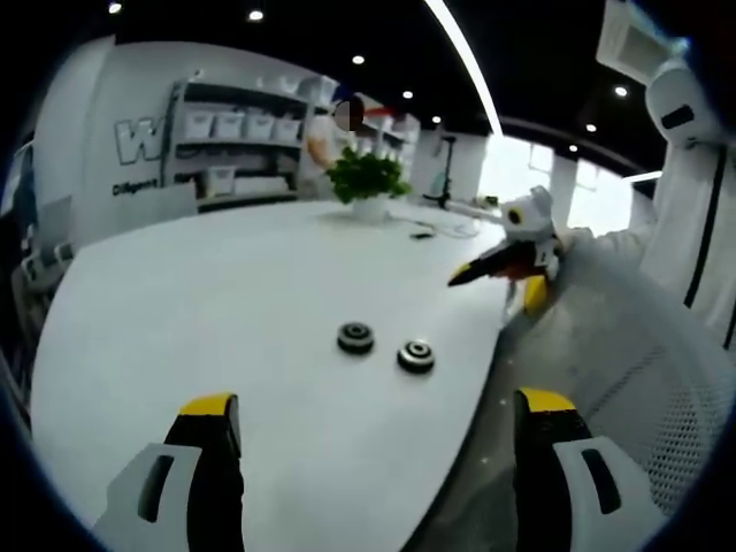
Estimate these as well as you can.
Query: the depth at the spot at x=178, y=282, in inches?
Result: around 14 inches
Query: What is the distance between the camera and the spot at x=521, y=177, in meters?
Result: around 3.94 meters
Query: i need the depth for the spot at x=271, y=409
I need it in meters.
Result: around 0.18 meters
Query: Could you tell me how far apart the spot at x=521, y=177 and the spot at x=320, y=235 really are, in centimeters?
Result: around 490 centimeters
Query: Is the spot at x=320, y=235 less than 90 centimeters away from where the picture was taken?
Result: yes
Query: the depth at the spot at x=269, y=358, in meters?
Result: around 0.24 meters
